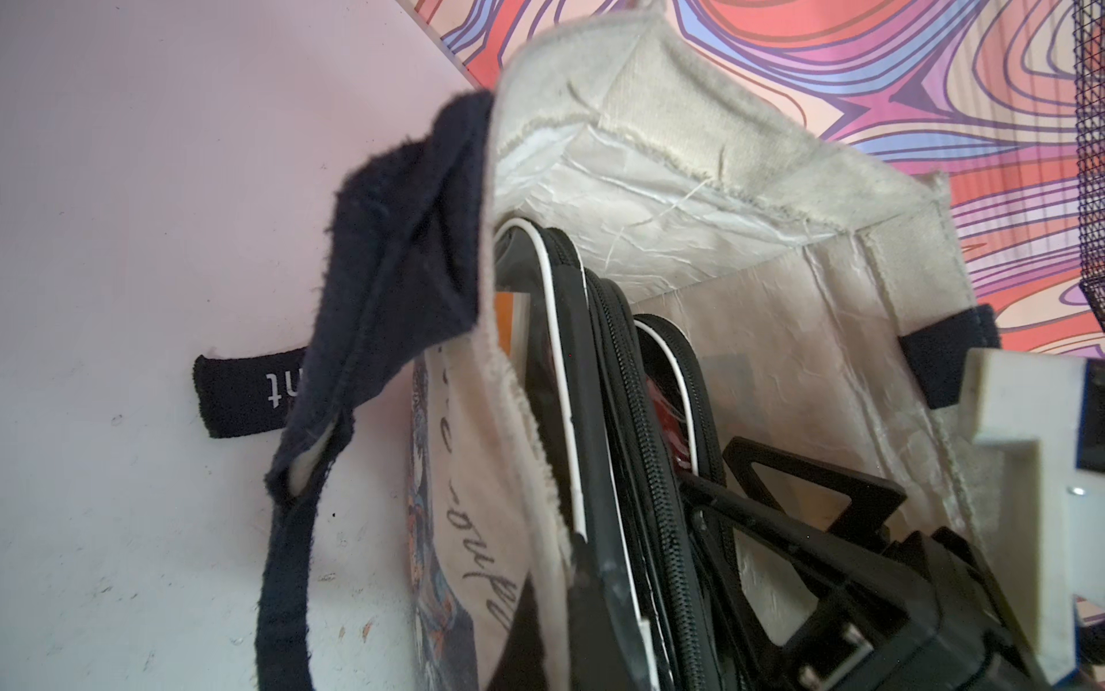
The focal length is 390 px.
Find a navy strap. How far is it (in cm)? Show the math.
Pixel: (250, 395)
Opposite edges: (248, 358), (254, 433)
Size in the image = √((254 − 248)² + (433 − 358)²) = 75 px
Real size ≈ 3.6 cm
Depth = focal length × real size ÷ size in the image = 390 × 3.6 ÷ 75 = 18.7 cm
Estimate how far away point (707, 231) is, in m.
0.165
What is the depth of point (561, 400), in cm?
11.8
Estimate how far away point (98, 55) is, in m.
0.191
